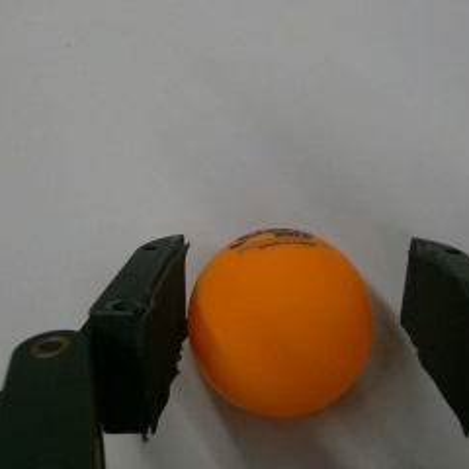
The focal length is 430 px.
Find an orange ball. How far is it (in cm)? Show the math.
Position in the image: (280, 327)
Endpoints: (280, 229), (280, 417)
Span in the image = 417 - 229 = 188 px
Real span: about 3.7 cm
Depth = focal length * real span / span in the image = 430 * 3.7 / 188 = 8.5 cm
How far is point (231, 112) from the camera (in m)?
0.145
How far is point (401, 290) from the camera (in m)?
0.115
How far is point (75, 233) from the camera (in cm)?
12.7
